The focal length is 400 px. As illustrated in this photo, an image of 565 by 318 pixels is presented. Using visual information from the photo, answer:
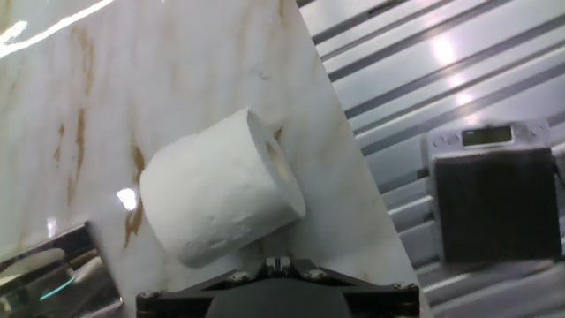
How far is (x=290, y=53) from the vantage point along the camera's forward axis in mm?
397

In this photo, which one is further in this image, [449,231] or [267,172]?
[449,231]

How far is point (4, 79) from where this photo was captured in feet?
1.469

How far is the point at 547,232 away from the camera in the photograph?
0.353m

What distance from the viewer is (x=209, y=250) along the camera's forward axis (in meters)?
0.328

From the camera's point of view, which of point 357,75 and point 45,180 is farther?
point 45,180

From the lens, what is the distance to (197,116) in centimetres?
41.5

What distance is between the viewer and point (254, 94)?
1.327ft

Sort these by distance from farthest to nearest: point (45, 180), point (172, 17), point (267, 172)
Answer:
point (45, 180) > point (172, 17) > point (267, 172)

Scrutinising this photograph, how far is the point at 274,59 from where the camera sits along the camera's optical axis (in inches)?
15.74

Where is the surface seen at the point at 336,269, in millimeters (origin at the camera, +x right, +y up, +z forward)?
(51, -114, 397)

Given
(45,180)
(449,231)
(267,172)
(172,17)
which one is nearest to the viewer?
(267,172)

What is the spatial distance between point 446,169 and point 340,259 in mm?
133

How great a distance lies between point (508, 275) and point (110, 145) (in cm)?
41.9

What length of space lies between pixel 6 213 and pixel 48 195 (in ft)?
0.189

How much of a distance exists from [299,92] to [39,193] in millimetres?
310

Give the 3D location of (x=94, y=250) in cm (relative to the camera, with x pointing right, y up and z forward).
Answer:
(-20.5, -10.3, 43.3)

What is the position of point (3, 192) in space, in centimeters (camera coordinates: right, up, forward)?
(-31.8, -4.2, 45.2)

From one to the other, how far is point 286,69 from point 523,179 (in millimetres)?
239

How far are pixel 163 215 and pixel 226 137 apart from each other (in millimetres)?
80

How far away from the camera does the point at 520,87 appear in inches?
14.38

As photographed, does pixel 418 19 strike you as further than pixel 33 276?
No

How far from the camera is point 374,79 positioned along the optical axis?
387 millimetres
